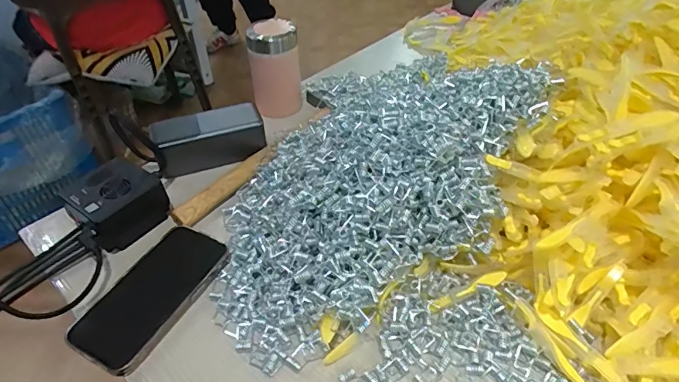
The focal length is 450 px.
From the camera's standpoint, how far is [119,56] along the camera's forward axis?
1.353 meters

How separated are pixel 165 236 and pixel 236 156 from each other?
0.461ft

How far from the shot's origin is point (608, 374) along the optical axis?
341 millimetres

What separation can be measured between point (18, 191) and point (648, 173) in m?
1.494

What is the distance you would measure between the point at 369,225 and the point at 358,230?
0.034 ft

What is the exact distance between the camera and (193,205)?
1.567 ft

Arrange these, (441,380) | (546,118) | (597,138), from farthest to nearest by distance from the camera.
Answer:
1. (546,118)
2. (597,138)
3. (441,380)

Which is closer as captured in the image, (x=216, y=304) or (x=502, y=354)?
(x=502, y=354)

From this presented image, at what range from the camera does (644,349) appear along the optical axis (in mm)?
353

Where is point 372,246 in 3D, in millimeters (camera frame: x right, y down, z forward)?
(29, 49, 390)

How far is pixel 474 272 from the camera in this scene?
41.4cm

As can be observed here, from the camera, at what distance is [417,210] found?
0.407 metres

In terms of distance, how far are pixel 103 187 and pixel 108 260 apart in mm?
73

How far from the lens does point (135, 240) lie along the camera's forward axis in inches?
17.73

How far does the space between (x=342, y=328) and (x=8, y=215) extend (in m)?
1.404

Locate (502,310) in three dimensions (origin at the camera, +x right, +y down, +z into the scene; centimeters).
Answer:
(14.0, 10.3, 38.7)

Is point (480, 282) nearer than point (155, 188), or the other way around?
point (480, 282)

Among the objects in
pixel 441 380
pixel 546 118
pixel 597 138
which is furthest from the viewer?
pixel 546 118

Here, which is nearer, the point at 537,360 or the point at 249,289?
the point at 537,360

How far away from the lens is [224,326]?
1.260 ft

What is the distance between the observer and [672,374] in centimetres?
33.2

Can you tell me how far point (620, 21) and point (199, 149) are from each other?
47.4 centimetres

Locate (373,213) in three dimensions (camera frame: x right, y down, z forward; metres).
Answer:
(0.029, 0.020, 0.393)
